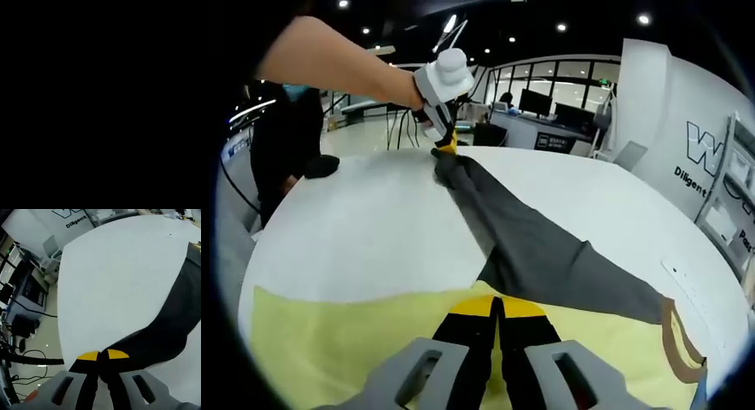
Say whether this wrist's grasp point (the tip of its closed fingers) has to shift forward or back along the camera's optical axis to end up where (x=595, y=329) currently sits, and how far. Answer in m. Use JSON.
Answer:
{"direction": "back", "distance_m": 0.028}

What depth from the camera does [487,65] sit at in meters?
4.552

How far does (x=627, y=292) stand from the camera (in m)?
0.128

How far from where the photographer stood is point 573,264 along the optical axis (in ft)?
0.492

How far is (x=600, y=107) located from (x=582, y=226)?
7.935 feet

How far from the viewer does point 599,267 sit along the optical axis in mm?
153

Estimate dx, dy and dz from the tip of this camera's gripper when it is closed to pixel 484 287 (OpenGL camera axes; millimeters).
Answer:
(-17, 2, 4)

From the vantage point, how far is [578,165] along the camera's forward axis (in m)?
0.485

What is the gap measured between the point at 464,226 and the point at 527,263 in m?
0.076

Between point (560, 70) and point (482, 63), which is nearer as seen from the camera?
point (560, 70)

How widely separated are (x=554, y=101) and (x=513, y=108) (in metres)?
1.707

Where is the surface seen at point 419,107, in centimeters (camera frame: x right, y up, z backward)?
(-10.2, 15.1, -21.2)

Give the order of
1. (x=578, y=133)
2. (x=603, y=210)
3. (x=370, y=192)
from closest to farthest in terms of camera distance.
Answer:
(x=370, y=192), (x=603, y=210), (x=578, y=133)

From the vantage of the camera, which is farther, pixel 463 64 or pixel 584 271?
pixel 463 64

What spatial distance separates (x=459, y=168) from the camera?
10.18 inches

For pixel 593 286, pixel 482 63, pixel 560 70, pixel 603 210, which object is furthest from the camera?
pixel 482 63

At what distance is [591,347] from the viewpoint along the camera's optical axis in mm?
87

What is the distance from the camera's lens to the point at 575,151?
6.562ft

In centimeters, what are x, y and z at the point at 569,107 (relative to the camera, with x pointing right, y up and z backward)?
(145.0, 197.0, -273.6)

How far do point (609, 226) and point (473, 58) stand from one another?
21.131ft

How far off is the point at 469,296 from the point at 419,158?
0.299 metres

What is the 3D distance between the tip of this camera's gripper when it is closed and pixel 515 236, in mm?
59

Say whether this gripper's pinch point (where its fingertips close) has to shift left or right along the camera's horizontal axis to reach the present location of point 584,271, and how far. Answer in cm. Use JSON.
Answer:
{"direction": "right", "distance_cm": 7.5}

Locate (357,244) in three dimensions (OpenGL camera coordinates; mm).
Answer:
(-129, -30, -136)

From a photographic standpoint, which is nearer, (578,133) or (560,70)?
(578,133)

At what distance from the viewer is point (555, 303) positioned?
0.393 ft

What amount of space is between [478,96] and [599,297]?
20.859 ft
